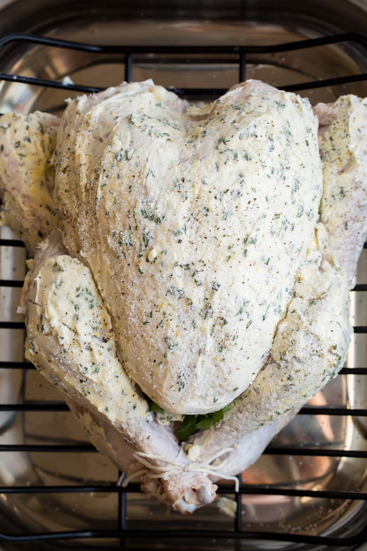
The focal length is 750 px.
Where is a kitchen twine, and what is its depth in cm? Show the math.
Location: (178, 467)
Opposite edges: (123, 473), (227, 462)
Apparent size = √((227 - 123)² + (473 - 462)²) = 105 px
True size ≈ 9.5 cm
Distance from the camera = focal length × true size / apparent size = 750 × 9.5 / 105 = 67.9 cm
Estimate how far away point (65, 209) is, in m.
0.673
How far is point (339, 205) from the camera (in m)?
0.686
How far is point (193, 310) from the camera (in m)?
0.614
